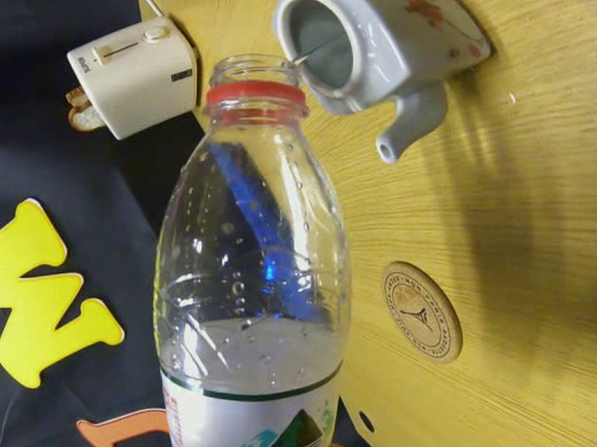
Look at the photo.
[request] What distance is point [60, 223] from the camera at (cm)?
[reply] Point [60, 223] sits about 56.8 centimetres away.
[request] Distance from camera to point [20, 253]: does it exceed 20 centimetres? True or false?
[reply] true
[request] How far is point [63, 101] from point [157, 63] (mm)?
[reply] About 282 millimetres, straight-line.
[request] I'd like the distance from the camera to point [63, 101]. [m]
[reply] The camera is 0.575 metres from point [63, 101].
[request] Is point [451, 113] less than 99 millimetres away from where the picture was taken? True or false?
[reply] false
